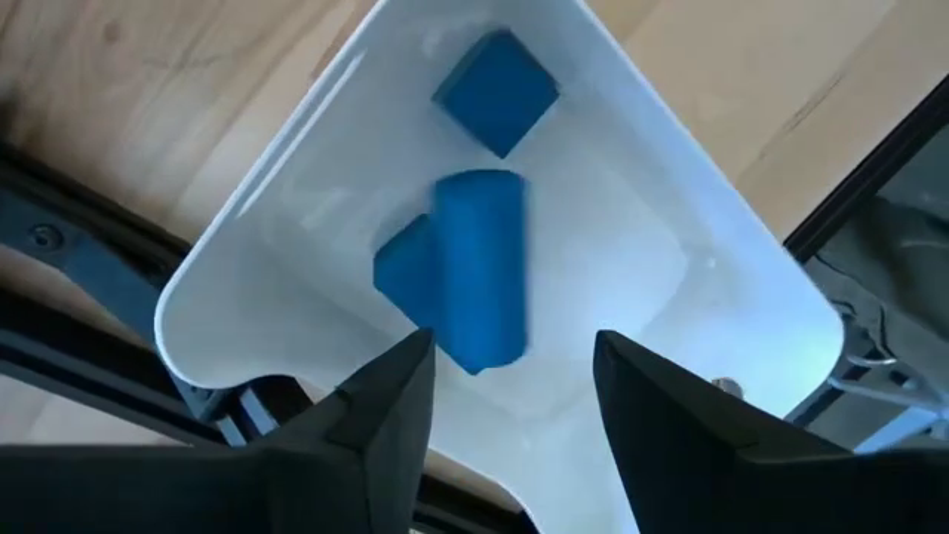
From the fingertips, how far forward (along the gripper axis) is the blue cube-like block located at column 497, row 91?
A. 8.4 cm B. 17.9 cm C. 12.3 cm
A. 8.4 cm
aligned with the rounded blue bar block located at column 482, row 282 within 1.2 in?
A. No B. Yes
B. Yes
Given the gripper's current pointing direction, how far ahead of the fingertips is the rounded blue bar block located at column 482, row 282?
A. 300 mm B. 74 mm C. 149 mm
B. 74 mm
